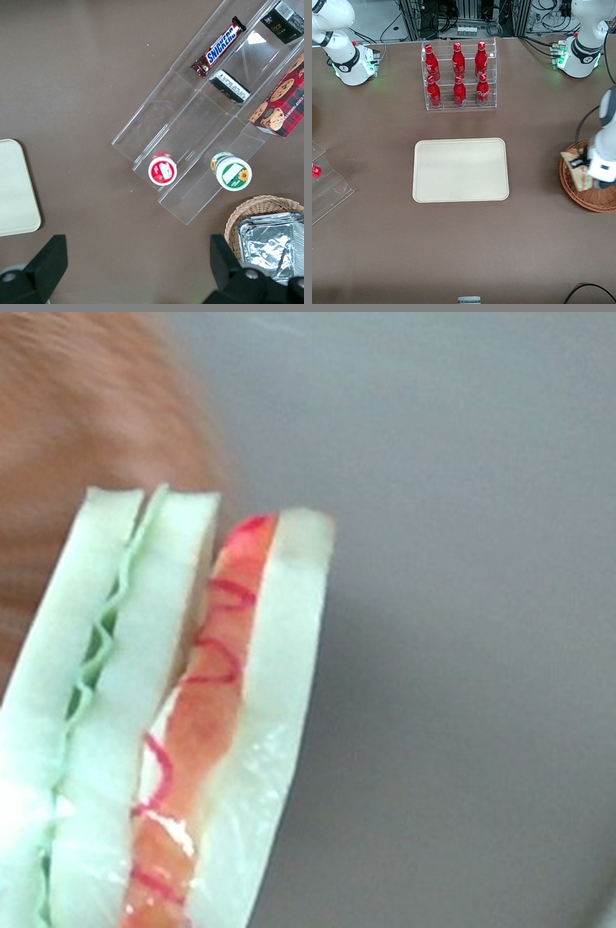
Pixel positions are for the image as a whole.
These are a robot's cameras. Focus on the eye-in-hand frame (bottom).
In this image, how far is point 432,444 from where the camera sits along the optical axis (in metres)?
0.336

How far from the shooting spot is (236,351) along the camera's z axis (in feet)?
1.063

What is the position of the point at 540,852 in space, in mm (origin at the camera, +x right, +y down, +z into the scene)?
(95, 97, 373)

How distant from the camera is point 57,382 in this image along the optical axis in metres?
0.308

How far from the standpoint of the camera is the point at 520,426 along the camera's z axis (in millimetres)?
338

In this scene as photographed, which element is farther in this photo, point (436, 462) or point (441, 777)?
point (441, 777)

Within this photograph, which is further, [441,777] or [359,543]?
[441,777]

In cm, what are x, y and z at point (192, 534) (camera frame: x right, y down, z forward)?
(-2.1, -1.6, 16.1)

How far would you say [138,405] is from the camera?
0.919 ft

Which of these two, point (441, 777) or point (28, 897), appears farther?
point (441, 777)

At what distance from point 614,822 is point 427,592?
0.125 metres

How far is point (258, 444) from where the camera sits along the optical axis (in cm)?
33.1

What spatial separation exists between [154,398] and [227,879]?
0.584ft

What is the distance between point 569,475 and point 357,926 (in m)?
0.200

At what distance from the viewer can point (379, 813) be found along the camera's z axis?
365 millimetres

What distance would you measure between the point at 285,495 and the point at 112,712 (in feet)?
0.687

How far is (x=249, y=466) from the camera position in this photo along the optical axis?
33.2cm
